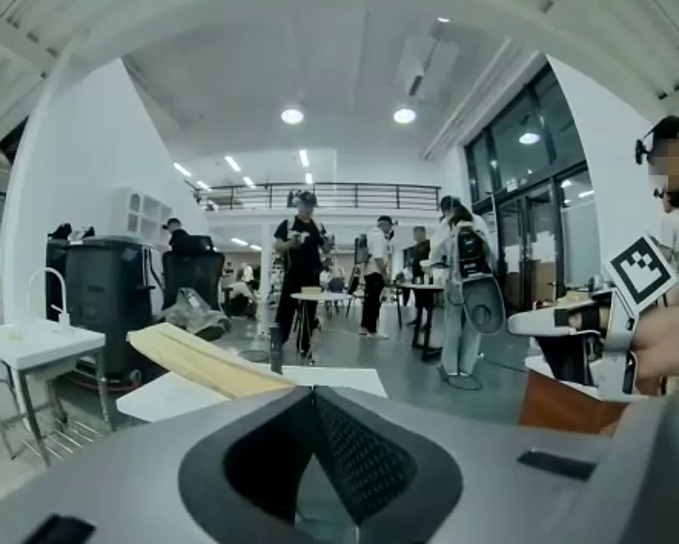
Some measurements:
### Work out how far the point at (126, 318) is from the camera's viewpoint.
1.20 metres

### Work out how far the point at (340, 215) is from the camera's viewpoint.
7.25 metres

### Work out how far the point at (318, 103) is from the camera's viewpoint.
6.08 metres

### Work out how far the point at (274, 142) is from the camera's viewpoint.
7.27 metres

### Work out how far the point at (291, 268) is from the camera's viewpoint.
2.32 metres

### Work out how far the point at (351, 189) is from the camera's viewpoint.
7.71 metres

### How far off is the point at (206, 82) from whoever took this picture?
4.55 metres

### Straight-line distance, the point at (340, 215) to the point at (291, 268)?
5.25 metres

